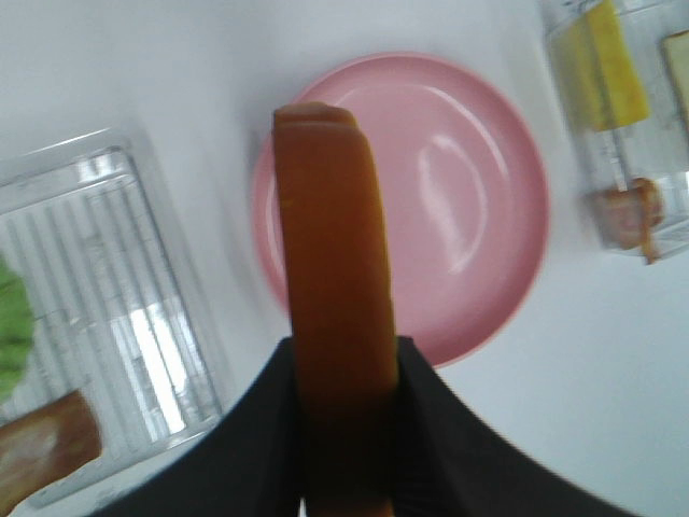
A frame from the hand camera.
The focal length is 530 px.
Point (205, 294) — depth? 13.7 in
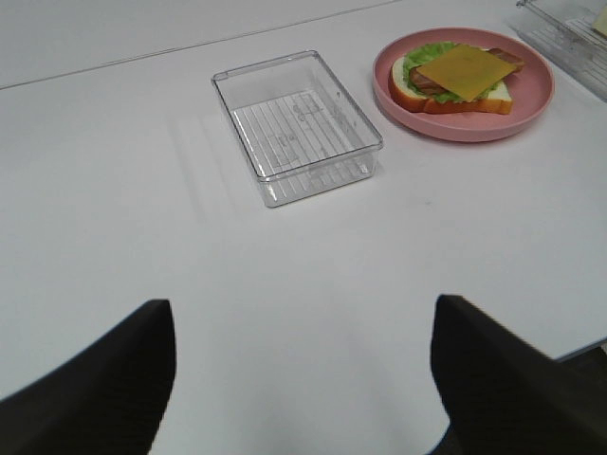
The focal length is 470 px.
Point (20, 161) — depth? 21.1 in
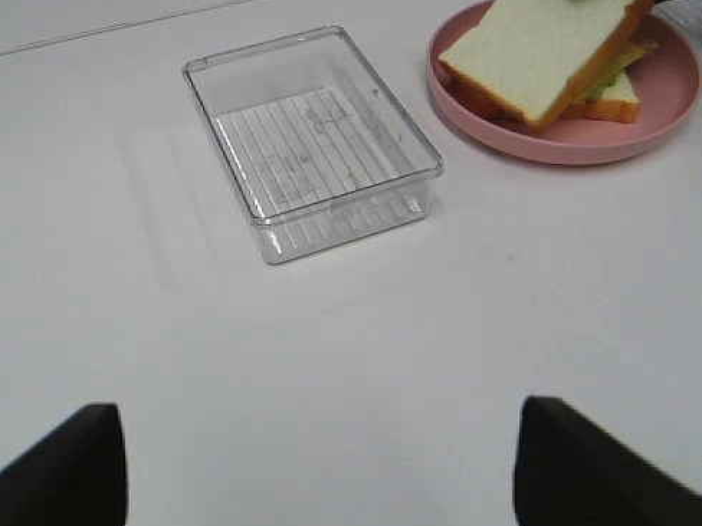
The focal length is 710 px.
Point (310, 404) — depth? 15.9 in
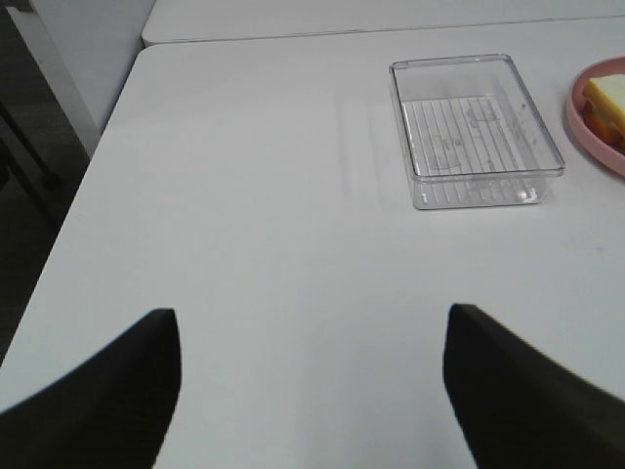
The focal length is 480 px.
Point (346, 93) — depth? 23.7 in
